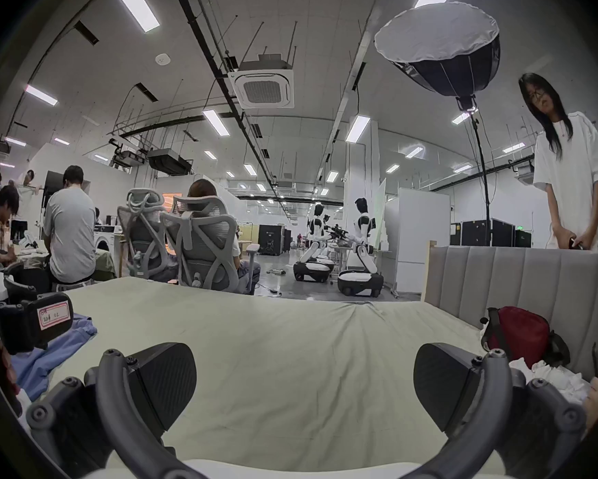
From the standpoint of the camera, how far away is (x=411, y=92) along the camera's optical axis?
11.912 feet

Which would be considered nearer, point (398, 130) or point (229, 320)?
point (229, 320)

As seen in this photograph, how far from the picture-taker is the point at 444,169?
6.098m

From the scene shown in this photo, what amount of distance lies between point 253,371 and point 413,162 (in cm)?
808.1

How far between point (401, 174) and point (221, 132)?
6.241 metres

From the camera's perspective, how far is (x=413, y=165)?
6.308 meters

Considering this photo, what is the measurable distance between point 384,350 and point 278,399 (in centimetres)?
36.1

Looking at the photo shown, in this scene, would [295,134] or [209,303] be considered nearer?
[209,303]

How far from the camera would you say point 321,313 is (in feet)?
2.695

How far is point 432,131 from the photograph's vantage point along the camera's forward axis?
16.626ft

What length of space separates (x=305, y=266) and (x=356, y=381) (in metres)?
3.311

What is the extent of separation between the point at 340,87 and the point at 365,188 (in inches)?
122.79

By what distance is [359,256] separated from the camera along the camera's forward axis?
2930 millimetres

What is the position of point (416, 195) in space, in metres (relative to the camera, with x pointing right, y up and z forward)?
(1.890, 0.738, 2.730)

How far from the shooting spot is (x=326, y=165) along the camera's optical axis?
7403mm

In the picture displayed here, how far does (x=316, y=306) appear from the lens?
0.913 meters

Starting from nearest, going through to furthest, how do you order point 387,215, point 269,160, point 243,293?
point 243,293 → point 387,215 → point 269,160

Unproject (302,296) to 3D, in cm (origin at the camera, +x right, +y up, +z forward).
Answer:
(4.3, -80.3, 268.5)

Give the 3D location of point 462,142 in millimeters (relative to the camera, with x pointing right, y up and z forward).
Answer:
(5966, 3681, 4944)

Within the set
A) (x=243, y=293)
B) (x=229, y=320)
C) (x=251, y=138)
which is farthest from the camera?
(x=251, y=138)

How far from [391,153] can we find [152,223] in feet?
23.972

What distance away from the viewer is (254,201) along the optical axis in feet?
26.000

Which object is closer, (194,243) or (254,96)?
(194,243)
